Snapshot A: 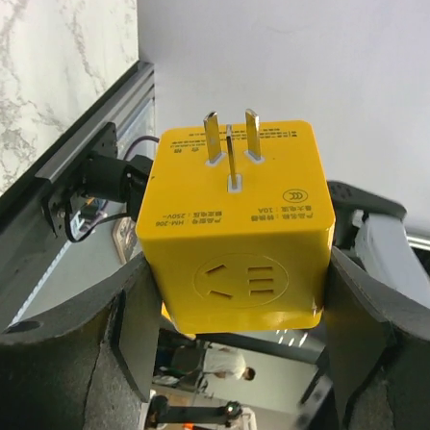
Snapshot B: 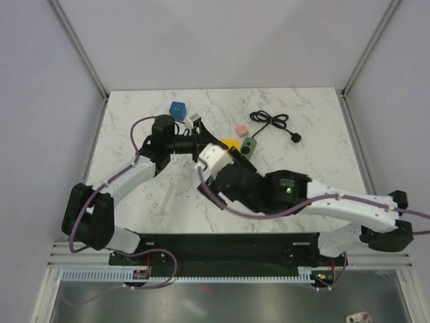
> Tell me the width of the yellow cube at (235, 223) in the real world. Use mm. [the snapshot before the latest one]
58 mm wide.
